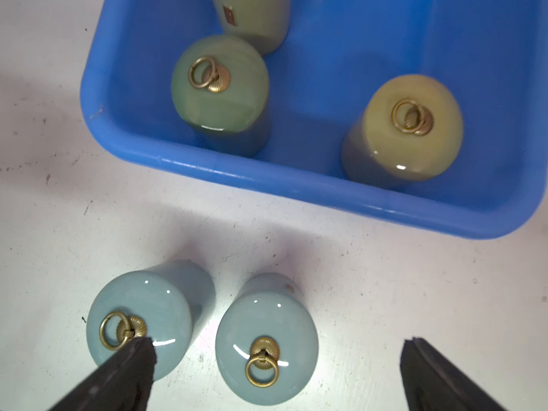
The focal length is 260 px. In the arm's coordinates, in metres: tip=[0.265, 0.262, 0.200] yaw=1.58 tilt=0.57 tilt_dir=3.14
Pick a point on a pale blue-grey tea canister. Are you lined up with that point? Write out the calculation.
Pale blue-grey tea canister: at (268, 335)
Where the gripper would land: (283, 293)
Error right in the picture ≈ -0.010 m
Error up in the picture ≈ -0.027 m
Picture right, in the arm's axes = (cos(yaw), sin(yaw)) = (cos(1.58), sin(1.58)) = (-0.009, 1.000)
Picture up, in the arm's axes = (-sin(yaw), cos(yaw)) = (-1.000, -0.009)
Move = error right * picture right + error up * picture up = -0.010 * (-0.009, 1.000) + (-0.027) * (-1.000, -0.009) = (0.027, -0.010) m
New position = tip + move = (0.265, 0.262) + (0.027, -0.010) = (0.292, 0.252) m
Length of the move = sqrt(0.027^2 + (-0.010)^2) = 0.029 m
Lined up (within 0.02 m)? 0.029 >= 0.02, so no
